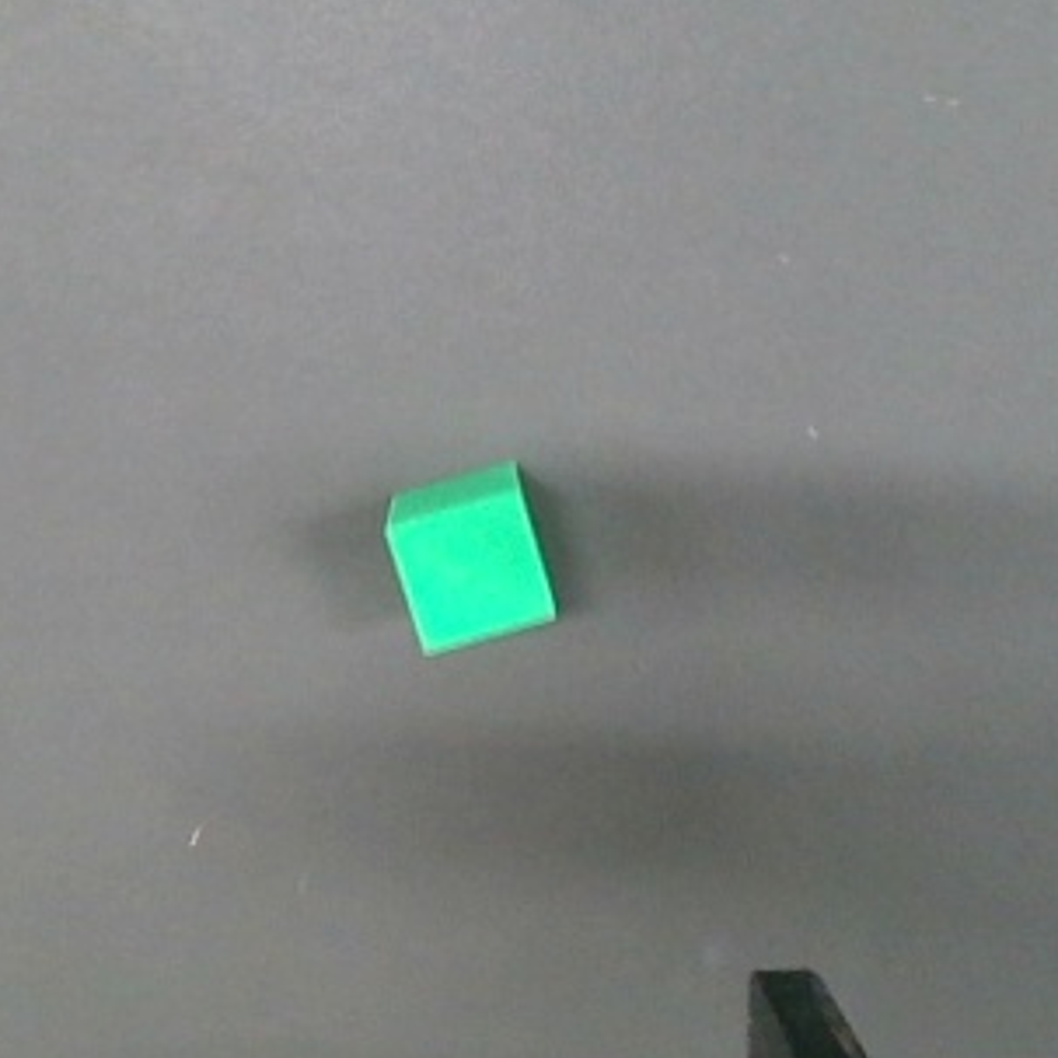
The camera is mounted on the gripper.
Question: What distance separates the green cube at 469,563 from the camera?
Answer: approximately 0.341 m

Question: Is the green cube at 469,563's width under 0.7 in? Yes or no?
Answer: no

